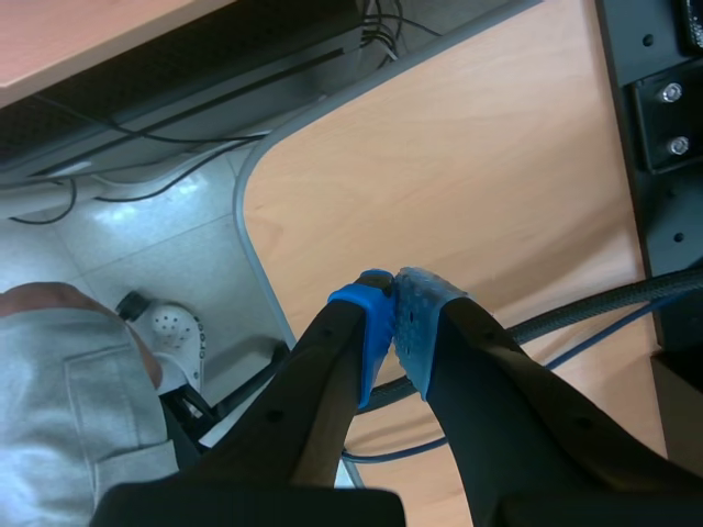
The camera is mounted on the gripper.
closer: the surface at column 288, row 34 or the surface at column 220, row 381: surface at column 288, row 34
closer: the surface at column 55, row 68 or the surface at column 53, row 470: surface at column 55, row 68
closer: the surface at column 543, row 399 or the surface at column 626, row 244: surface at column 543, row 399
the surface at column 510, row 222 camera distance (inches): 10.6
